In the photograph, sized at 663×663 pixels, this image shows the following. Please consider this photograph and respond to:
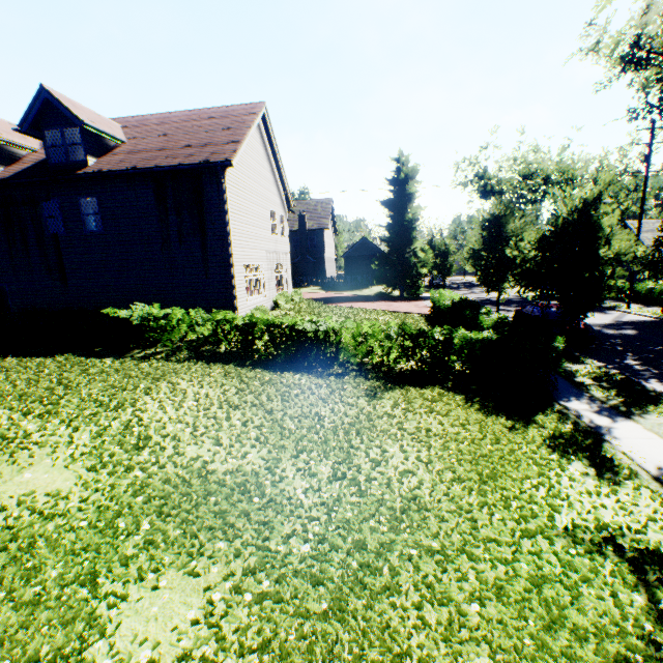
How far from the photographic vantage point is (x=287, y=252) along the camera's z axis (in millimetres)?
23984

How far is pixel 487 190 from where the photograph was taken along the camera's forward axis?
53.9 meters

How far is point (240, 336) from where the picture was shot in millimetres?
11273

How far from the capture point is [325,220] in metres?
42.0

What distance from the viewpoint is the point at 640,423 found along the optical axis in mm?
7902

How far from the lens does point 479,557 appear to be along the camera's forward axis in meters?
4.15

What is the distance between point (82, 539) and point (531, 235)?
20808mm

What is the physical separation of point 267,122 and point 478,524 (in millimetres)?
20925

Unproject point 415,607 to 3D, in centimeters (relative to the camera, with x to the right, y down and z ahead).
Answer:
(89, 292, 350)

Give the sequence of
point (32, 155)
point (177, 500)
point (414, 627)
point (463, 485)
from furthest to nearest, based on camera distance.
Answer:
1. point (32, 155)
2. point (463, 485)
3. point (177, 500)
4. point (414, 627)

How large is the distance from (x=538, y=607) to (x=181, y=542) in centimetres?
411

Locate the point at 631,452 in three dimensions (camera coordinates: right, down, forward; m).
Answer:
(6.14, 2.47, 6.79)

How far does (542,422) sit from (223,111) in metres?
20.4

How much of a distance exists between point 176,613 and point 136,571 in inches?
29.5

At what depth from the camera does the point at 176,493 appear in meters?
4.86

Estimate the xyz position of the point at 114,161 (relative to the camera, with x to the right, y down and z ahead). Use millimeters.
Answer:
(-9912, -7783, 15141)

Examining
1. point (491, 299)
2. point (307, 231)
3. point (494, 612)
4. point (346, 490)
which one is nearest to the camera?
point (494, 612)

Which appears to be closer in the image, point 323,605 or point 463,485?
point 323,605

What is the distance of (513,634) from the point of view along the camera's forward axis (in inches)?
131

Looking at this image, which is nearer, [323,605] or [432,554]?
[323,605]

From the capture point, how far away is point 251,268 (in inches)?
667

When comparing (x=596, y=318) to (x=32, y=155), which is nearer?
(x=32, y=155)

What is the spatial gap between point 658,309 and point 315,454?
28.9m
